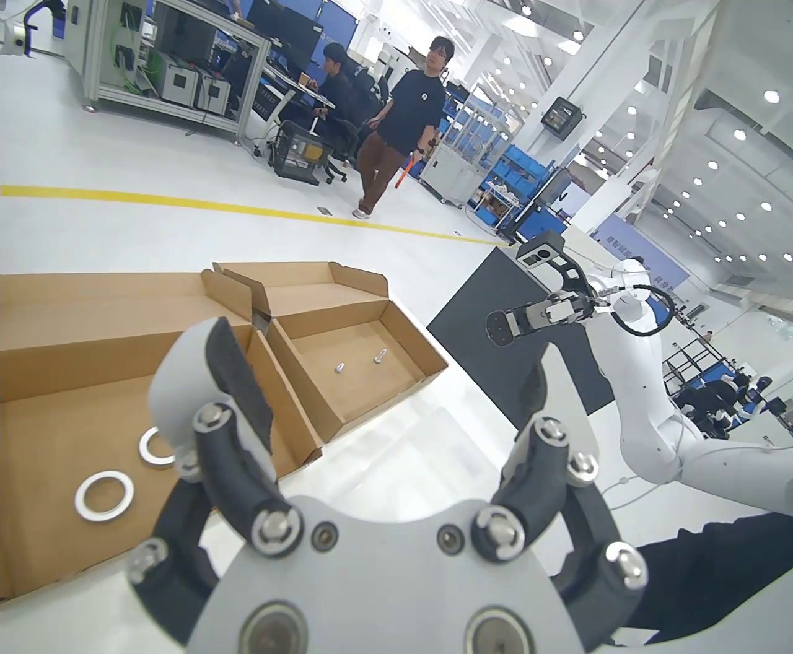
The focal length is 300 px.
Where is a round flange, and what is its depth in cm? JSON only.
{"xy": [95, 516], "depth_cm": 26.0}
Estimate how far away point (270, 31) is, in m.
2.367
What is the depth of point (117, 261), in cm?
126.0
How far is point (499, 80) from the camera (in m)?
5.915
